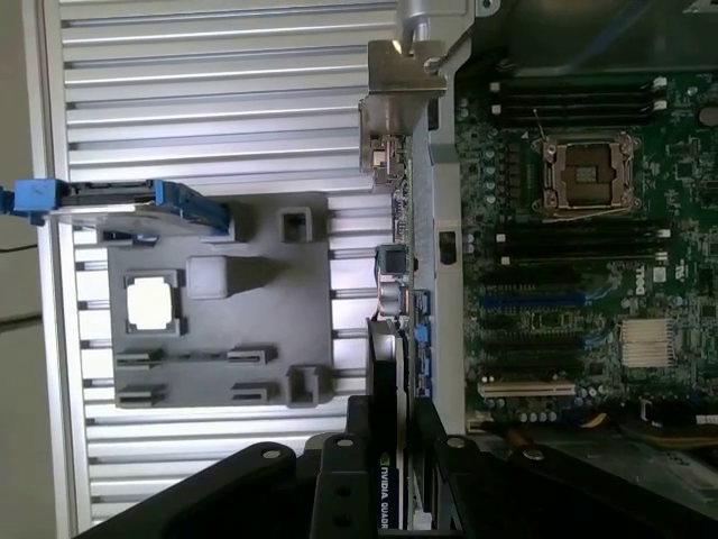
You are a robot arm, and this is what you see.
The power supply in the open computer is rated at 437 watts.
Prompt: Report the depth value at the gpu at x=384, y=382. I need it in centimetres. Roughly is fine.
Response: 16 cm, roughly.

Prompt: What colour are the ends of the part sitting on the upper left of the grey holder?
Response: Blue

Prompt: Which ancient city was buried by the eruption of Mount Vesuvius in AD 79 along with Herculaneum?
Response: Pompeii was buried along with Herculaneum.

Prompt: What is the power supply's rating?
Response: 437 watts

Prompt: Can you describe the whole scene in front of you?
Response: An open computer case with a green circuit board is on the right, and a slatted metal work surface is on the left. A grey holder with several raised slots rests on the slats, with a blue-ended part standing at its upper left. Black gripper fingers at the bottom are around a computer card.

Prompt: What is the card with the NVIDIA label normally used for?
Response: Processing computer graphics

